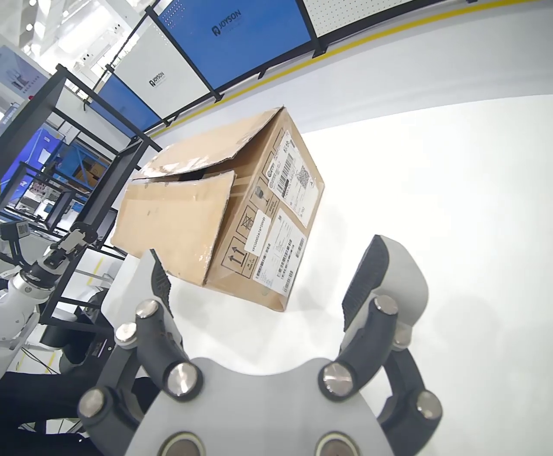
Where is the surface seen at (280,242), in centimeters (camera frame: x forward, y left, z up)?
(28.9, -1.2, -2.6)

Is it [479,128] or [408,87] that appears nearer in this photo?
[479,128]

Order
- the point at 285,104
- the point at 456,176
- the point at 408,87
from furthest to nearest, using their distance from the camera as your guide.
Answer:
the point at 285,104, the point at 408,87, the point at 456,176

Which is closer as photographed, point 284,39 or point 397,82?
point 397,82

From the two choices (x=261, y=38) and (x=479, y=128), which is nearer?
(x=479, y=128)

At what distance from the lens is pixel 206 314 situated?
1.284ft

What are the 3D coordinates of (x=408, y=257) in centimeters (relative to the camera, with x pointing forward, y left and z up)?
(8.0, -5.4, -1.3)

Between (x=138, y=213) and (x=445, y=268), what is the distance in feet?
1.415

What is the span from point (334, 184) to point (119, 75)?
4093 millimetres

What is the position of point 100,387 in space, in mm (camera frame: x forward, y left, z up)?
(61, 54, -51)

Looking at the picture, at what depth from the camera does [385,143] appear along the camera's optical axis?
345 millimetres

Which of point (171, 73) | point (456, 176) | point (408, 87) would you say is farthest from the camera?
point (171, 73)

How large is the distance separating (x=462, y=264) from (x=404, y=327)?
221 mm

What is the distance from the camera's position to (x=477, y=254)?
21.9cm

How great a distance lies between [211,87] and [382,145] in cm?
310.5

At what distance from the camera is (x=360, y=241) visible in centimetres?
29.7

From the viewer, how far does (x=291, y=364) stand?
27.2cm

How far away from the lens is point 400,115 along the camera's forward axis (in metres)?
0.351

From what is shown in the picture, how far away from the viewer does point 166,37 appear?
2.238 meters

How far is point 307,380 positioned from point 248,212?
7.58 inches

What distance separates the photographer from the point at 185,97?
116.40 inches

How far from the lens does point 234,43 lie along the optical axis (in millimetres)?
2145

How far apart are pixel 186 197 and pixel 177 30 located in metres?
3.068
